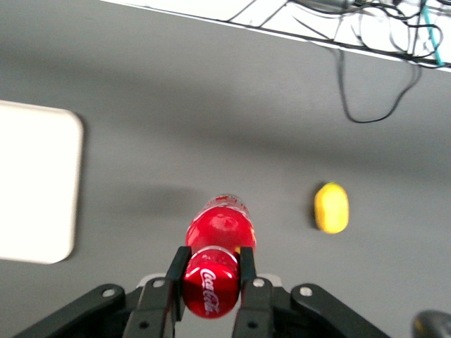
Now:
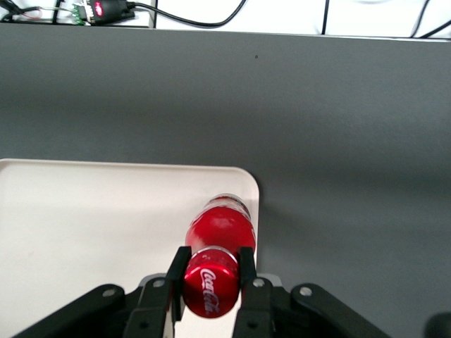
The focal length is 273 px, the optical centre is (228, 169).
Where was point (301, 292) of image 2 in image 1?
on the gripper
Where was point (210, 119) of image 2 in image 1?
[52, 70]
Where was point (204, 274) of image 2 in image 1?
moved
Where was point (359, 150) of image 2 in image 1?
[167, 108]
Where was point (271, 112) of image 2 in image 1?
[102, 70]
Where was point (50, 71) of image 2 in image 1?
out of view
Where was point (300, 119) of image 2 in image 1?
[124, 78]
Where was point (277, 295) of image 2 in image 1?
on the gripper
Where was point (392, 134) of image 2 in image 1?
[193, 98]
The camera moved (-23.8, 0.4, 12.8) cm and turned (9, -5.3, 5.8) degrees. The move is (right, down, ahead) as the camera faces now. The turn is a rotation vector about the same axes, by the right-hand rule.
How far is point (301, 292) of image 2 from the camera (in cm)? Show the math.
Same point in image 1: it moves with the camera, so can't triangulate
Estimated depth ≈ 10.1 cm
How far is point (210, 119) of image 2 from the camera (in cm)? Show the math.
Same point in image 1: (52, 70)
Lens distortion: small
Without the rotation = (52, 70) rotated by (-9, 5.3, -5.8) degrees = (85, 135)
Disparity in x = 85 - 210 = -125 px
Pixels from centre = 85 - 228 = -143 px
Depth = (focal length * move right - pixels from centre * move ahead) / disparity = (273 * (-23.8) - (-143) * 12.8) / (-125) = (-6497.4 - (-1830.4)) / (-125) = -4667 / (-125) = 37.3 cm
